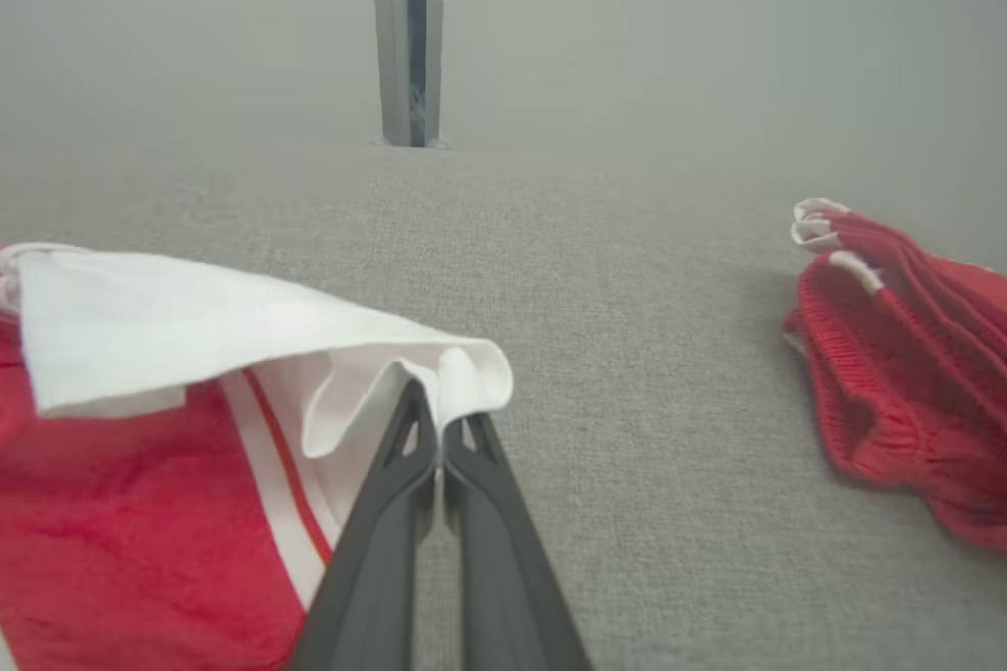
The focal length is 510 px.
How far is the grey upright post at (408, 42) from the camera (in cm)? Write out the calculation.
True size ≈ 7.2 cm
Edge pixels: (377, 42), (441, 42)
Size in the image = 441 - 377 = 64 px
Depth = focal length * true size / size in the image = 510 * 7.2 / 64 = 57.4 cm
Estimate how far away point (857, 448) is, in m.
0.159
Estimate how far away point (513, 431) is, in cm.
17.4
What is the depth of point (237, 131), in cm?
63.9
